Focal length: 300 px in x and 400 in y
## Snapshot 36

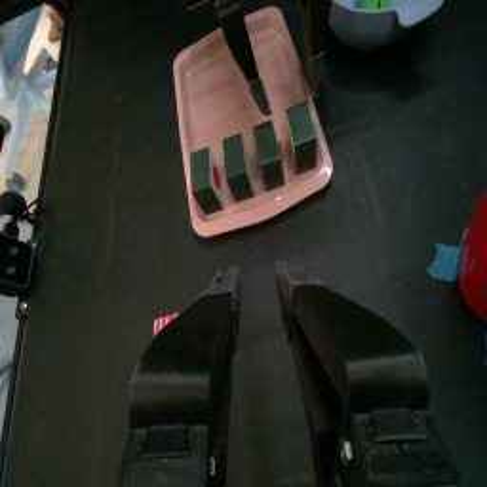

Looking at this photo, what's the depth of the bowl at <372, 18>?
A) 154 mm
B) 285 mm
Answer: B)
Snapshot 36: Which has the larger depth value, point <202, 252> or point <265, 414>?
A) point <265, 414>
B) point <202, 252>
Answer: B)
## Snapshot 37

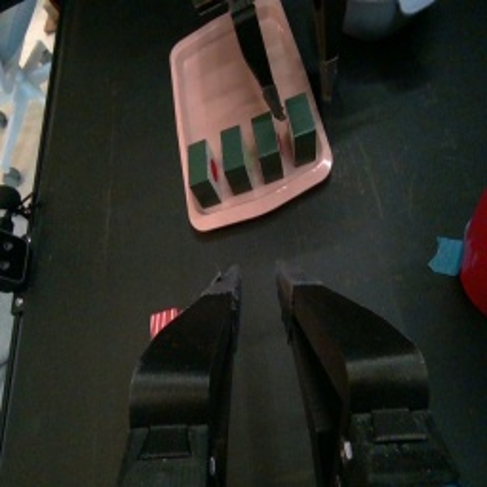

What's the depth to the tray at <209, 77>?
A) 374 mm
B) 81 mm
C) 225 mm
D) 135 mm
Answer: A)
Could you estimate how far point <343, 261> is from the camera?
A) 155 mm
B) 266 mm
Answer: B)
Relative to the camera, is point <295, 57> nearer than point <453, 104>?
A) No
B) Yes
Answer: A)
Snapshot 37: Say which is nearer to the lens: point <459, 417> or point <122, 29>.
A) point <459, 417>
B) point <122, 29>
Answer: A)
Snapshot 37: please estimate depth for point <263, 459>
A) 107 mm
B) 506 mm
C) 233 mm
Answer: C)
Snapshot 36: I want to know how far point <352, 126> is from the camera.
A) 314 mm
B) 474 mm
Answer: A)
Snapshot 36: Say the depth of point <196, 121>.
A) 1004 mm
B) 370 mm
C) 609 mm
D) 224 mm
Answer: B)
